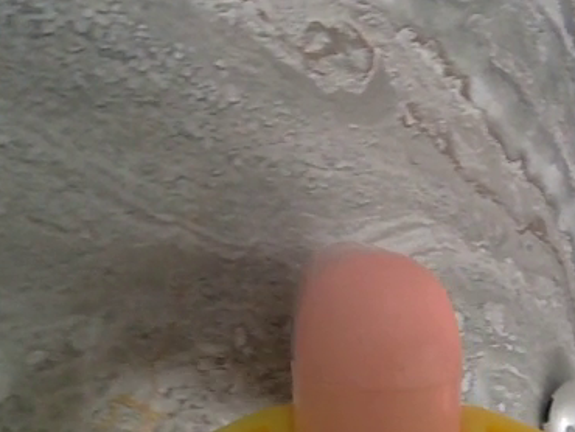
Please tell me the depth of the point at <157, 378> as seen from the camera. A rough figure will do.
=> 11 centimetres
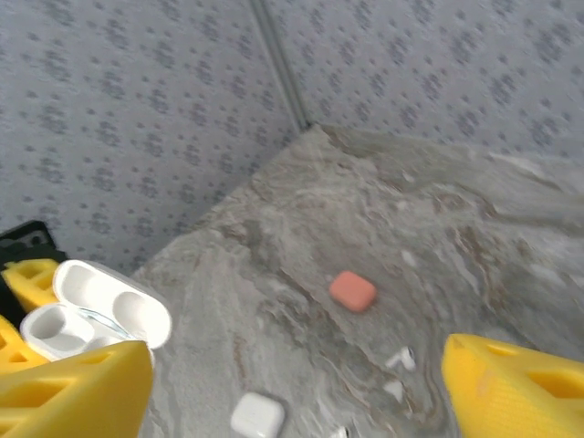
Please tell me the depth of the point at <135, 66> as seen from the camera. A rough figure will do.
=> 66 centimetres
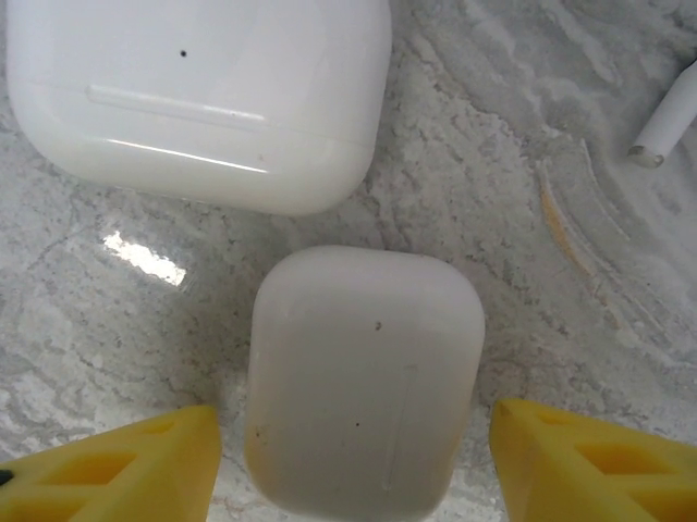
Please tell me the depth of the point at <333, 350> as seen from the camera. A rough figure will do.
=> 7 centimetres
